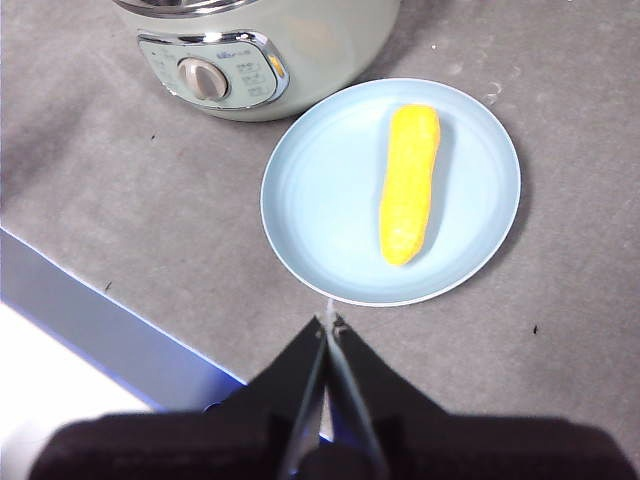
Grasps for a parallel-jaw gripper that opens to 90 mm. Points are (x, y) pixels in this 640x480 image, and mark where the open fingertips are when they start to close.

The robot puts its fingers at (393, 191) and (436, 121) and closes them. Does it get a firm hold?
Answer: No

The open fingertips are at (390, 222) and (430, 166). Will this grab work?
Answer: No

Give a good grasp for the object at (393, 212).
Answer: [[374, 192], [447, 195]]

